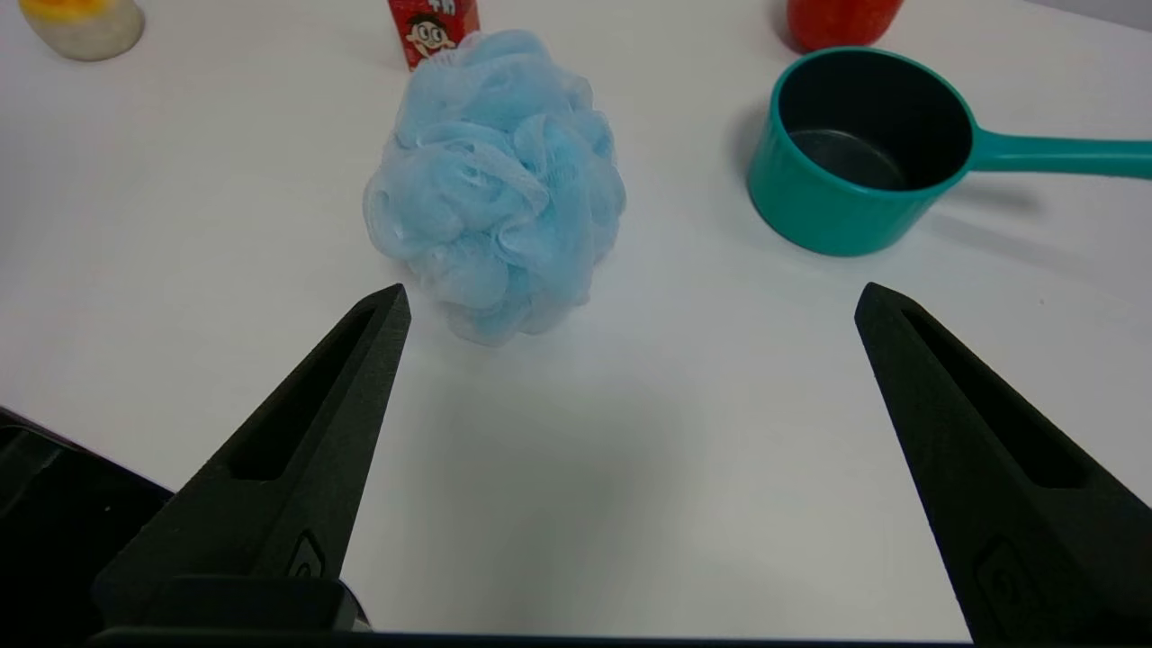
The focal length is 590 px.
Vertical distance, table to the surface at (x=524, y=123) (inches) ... 4.1
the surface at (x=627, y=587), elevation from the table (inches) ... 0.0
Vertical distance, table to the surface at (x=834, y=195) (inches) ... 2.1
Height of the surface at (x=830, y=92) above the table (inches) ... 1.4
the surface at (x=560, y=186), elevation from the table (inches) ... 3.4
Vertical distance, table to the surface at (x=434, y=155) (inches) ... 4.1
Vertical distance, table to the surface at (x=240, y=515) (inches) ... 8.8
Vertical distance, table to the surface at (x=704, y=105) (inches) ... 0.0
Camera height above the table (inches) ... 11.5
